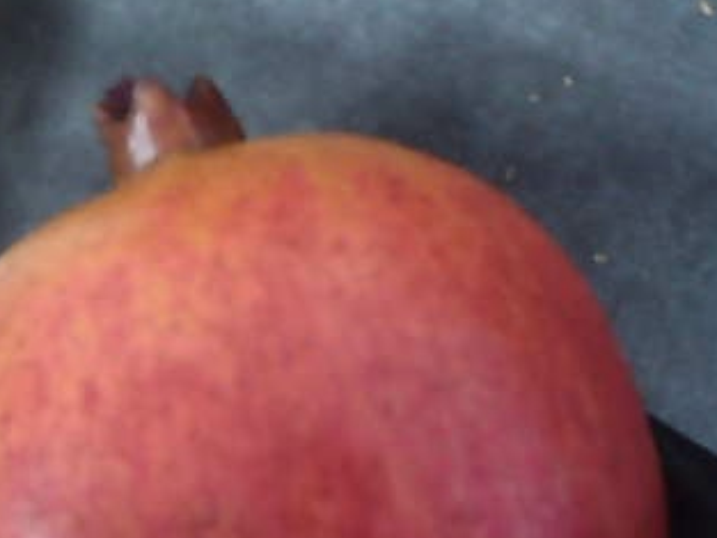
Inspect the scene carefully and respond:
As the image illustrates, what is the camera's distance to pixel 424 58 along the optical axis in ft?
0.47

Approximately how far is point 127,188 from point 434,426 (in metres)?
0.04

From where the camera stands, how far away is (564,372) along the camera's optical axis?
90mm

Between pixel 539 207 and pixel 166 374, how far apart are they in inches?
2.95

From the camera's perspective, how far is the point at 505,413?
8.4 centimetres

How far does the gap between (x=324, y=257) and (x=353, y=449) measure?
0.02 m

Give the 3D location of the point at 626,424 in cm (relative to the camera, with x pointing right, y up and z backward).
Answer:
(2.3, -1.4, -9.4)

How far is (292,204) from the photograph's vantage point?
9.1 centimetres

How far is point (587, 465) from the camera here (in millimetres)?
86

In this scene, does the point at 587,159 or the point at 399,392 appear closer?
the point at 399,392

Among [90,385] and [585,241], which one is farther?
[585,241]

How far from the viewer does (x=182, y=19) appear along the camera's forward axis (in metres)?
0.15

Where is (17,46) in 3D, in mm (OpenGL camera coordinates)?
(-52, 34, -152)

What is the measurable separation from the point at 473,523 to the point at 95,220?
0.04 metres

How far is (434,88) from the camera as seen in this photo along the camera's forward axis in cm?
14.3

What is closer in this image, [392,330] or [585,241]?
[392,330]

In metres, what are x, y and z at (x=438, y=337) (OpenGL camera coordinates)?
(0.006, -0.006, -0.085)

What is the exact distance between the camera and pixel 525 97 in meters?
0.14

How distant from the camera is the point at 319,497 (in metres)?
0.08

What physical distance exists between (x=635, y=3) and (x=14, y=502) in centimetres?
10.1

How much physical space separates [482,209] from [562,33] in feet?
0.17
